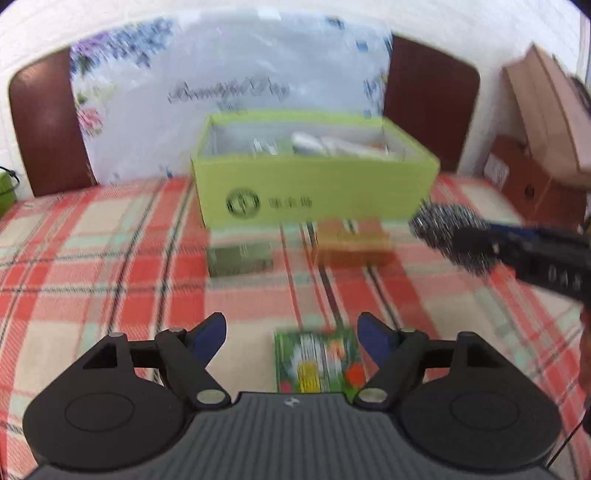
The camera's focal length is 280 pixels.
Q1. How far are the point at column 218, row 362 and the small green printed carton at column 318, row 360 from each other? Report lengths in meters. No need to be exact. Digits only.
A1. 0.08

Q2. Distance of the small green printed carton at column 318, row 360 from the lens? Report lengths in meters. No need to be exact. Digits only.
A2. 0.19

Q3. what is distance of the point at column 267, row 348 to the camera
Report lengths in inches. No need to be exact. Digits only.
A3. 8

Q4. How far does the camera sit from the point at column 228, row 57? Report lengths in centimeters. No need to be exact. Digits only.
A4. 30

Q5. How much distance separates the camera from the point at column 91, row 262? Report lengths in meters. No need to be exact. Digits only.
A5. 0.25

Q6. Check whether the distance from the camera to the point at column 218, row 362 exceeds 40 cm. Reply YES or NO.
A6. NO.

